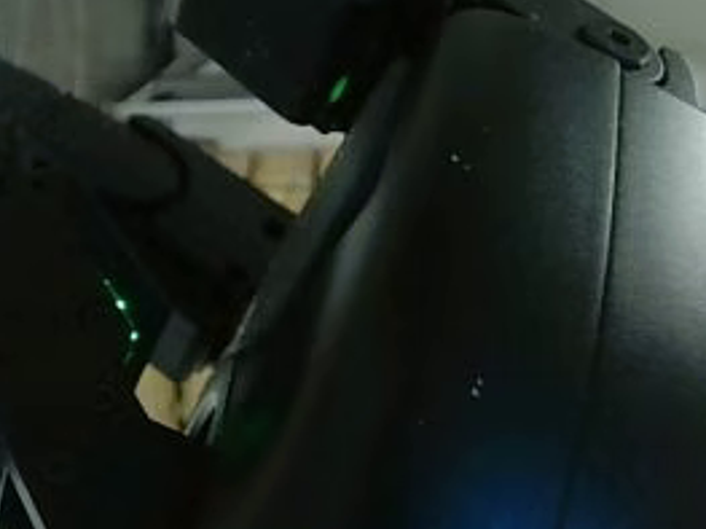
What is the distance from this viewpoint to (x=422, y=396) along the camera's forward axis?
0.060 metres

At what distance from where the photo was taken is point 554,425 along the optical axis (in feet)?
0.202

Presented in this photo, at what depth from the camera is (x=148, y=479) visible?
69mm

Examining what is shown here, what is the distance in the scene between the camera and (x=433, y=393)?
0.198 ft

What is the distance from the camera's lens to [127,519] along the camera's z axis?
6.7 centimetres

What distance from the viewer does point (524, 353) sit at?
0.207 feet

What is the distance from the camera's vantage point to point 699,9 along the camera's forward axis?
2.863 metres
